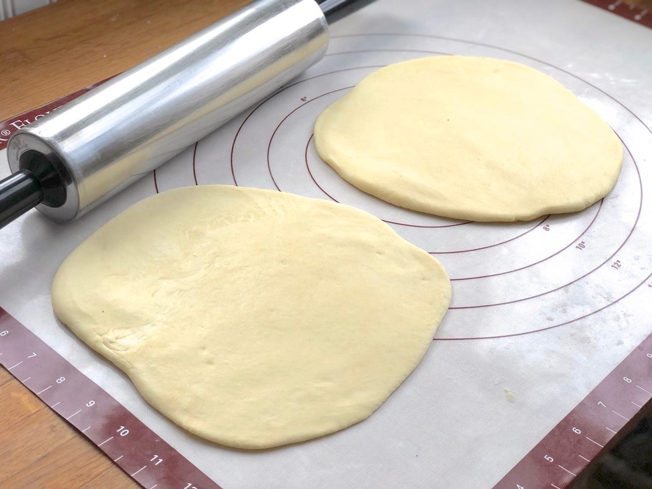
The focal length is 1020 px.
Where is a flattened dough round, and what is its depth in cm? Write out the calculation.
Pixel: (254, 309)
Edge pixels: (52, 289), (433, 328)
Size in pixels = √((433 - 52)² + (328 - 289)²) = 383 px
Actual size ≈ 23.8 cm
Distance from the camera = focal length · actual size / size in pixels = 1020 · 23.8 / 383 = 63.4 cm
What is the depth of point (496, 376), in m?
0.617
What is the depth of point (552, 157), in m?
0.753
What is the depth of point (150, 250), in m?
0.660
